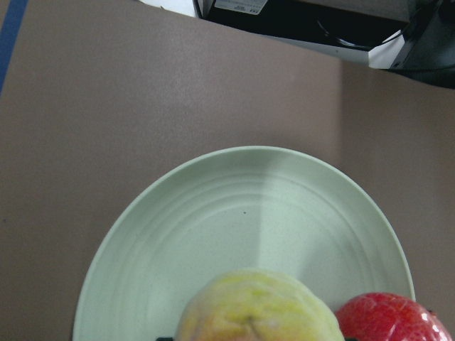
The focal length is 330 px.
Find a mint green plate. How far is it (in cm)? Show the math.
Location: (267, 207)
Endpoints: (93, 260), (382, 213)
Span in pixels = √((382 − 93)² + (260 − 213)²) = 293 px
True span ≈ 19.8 cm
Distance = focal length × true span ÷ span in pixels = 330 × 19.8 ÷ 293 = 22.3 cm
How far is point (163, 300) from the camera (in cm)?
21.0
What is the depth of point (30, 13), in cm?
22.1
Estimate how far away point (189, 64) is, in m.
0.249
